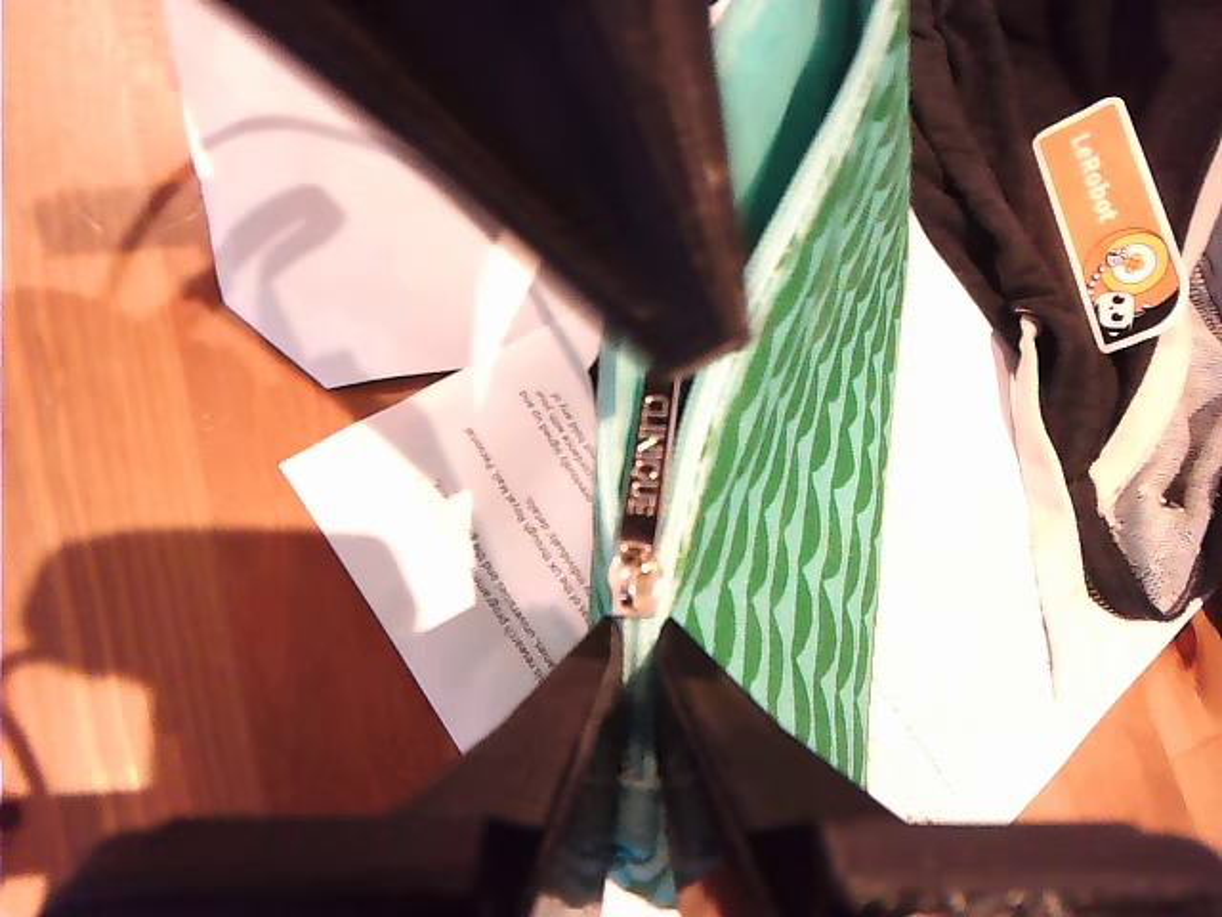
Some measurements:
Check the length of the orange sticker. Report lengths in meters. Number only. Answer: 0.100
